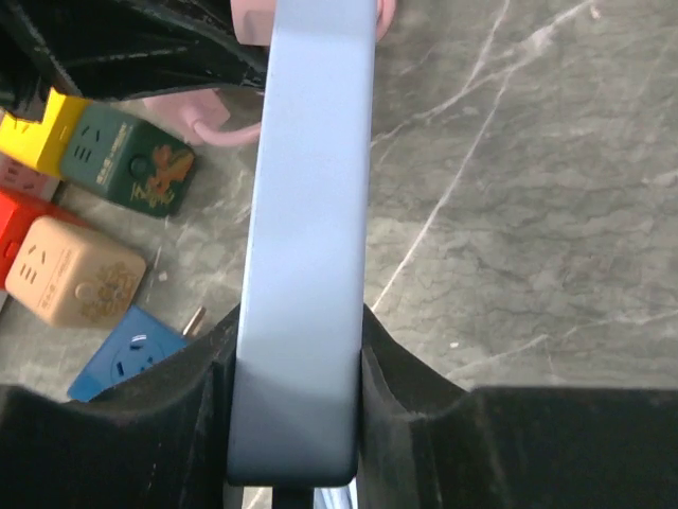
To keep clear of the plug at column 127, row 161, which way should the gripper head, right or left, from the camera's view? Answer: right
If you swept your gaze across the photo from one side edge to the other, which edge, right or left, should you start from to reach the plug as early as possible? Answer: left
